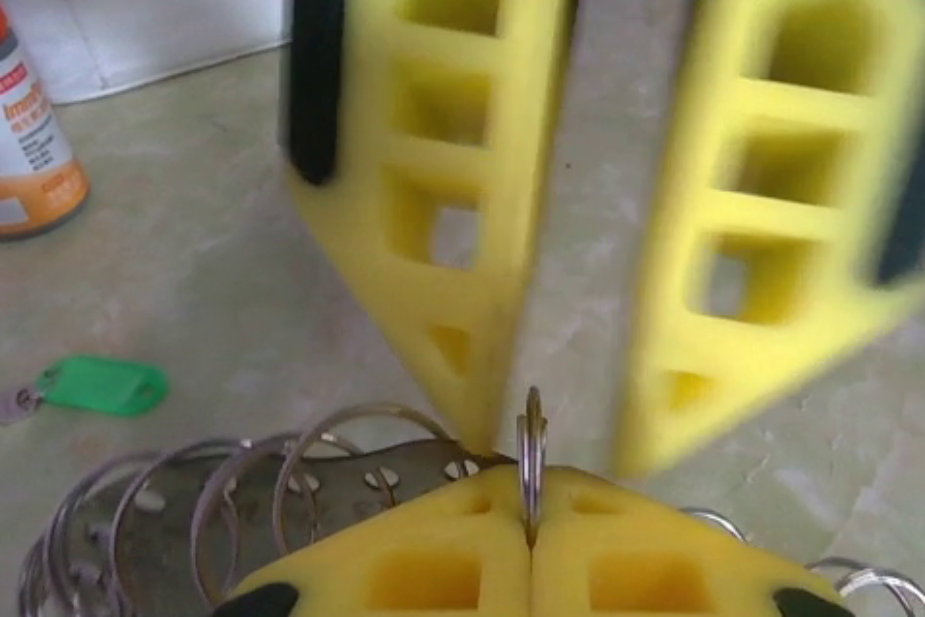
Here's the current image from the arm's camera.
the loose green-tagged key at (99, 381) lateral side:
left
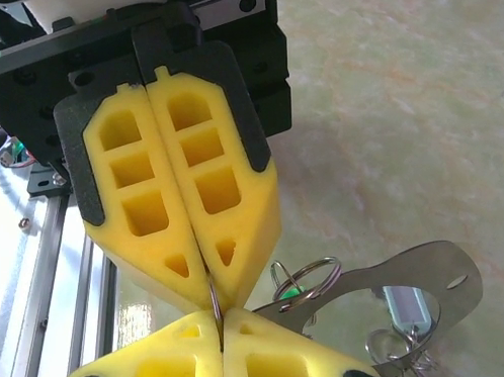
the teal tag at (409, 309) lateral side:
right
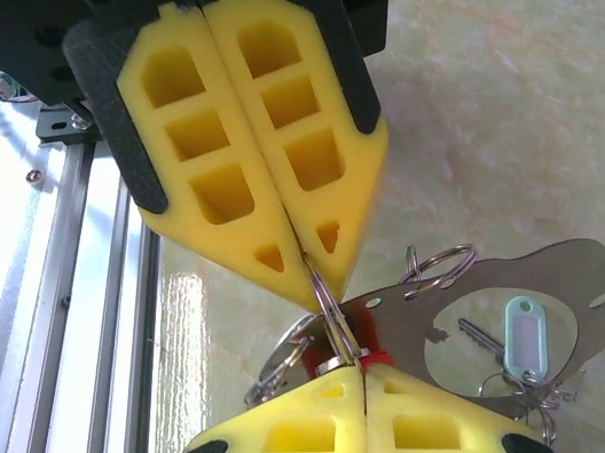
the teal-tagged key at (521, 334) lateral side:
right
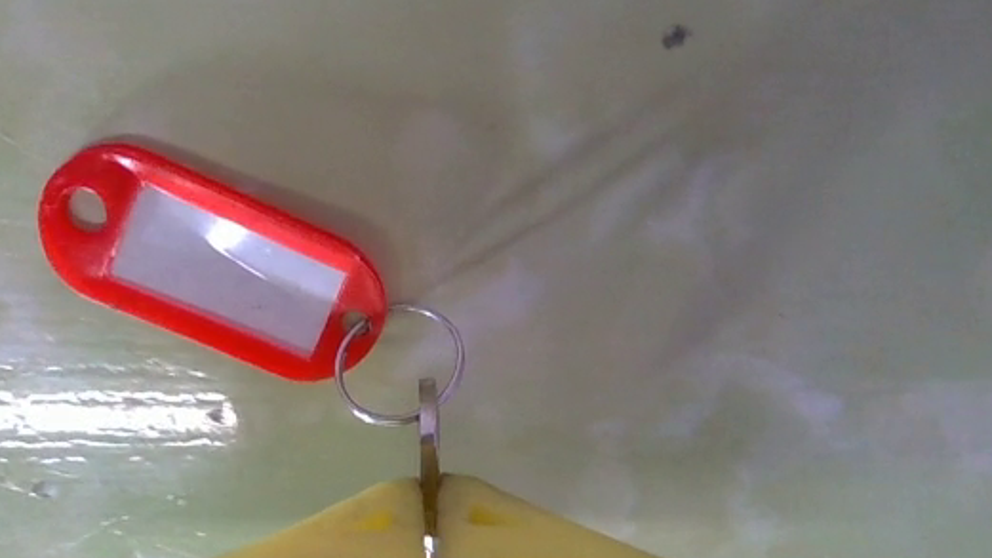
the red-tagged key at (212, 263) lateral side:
left
